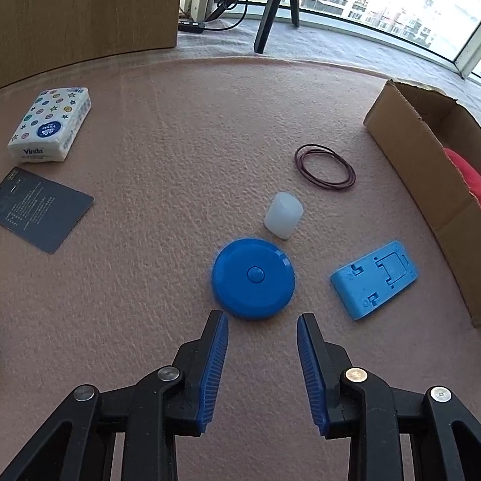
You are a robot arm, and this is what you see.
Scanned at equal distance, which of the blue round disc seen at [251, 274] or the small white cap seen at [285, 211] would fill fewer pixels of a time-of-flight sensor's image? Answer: the small white cap
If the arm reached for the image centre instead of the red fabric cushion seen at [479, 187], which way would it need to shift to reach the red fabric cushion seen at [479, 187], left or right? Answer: right
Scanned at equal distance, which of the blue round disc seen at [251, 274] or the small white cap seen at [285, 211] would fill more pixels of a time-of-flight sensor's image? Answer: the blue round disc
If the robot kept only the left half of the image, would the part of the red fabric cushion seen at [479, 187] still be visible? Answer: no
